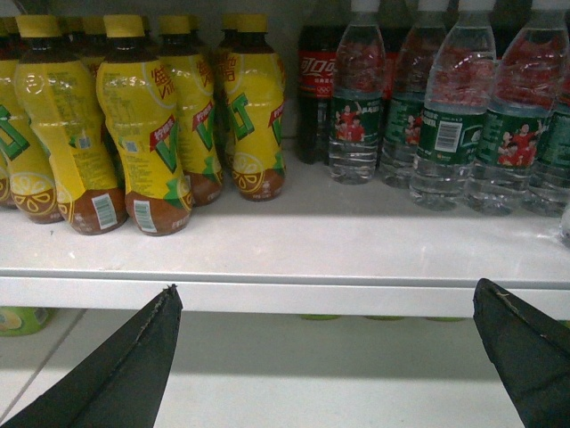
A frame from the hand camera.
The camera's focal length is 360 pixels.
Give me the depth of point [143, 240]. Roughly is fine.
37 centimetres

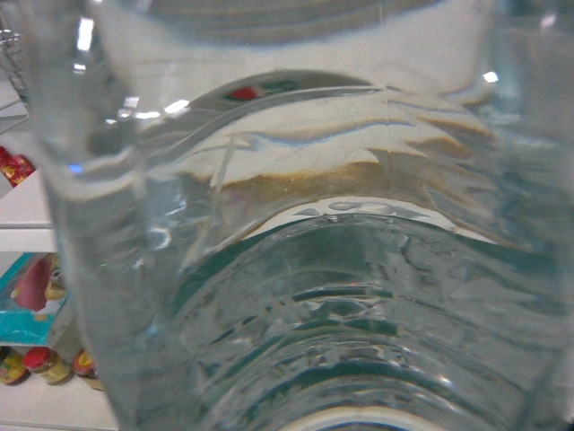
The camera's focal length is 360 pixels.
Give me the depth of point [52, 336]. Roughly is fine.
56 centimetres

